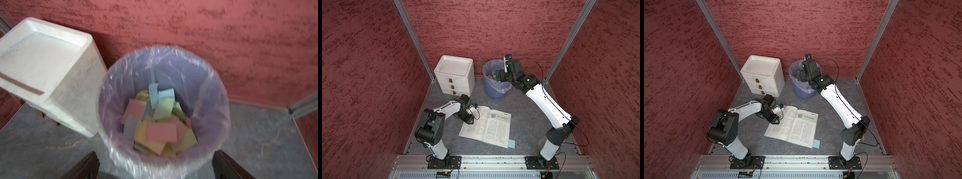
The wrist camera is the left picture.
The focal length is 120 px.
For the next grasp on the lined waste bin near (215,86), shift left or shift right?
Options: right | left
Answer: right
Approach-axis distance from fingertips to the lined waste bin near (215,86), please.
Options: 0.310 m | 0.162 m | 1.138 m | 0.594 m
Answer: 0.162 m
